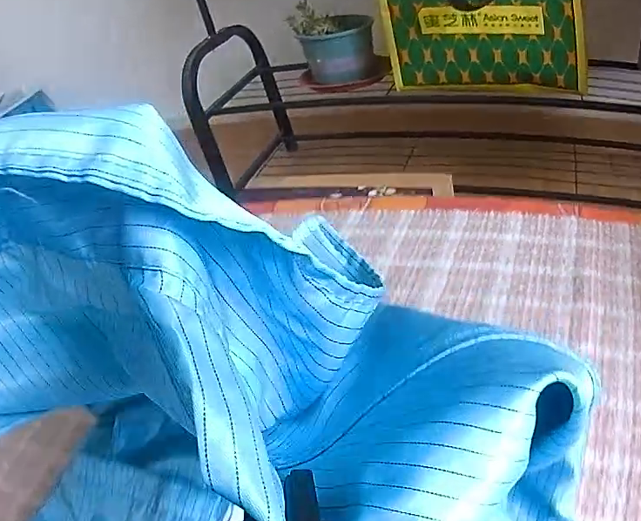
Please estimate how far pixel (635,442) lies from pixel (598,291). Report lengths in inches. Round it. around 5 inches
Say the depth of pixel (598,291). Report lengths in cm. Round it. around 35 centimetres
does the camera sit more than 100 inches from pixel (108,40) no
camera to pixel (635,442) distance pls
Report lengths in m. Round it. around 0.26 metres
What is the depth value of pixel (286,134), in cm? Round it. around 138 centimetres
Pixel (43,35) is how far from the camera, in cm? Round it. around 171 centimetres
